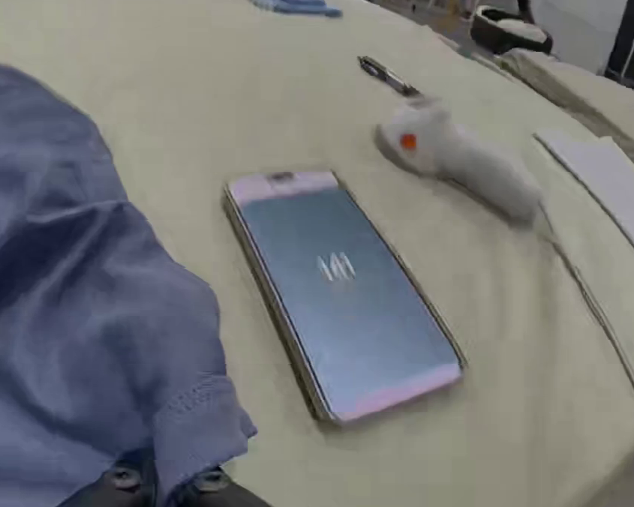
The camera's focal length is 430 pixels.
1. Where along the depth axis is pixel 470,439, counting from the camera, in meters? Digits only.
0.173
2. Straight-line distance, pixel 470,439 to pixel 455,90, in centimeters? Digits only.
40.9
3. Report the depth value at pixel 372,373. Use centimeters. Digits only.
17.8
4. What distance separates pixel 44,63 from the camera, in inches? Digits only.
13.9
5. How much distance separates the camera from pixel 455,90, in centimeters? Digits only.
47.3
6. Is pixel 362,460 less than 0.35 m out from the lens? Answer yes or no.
Yes
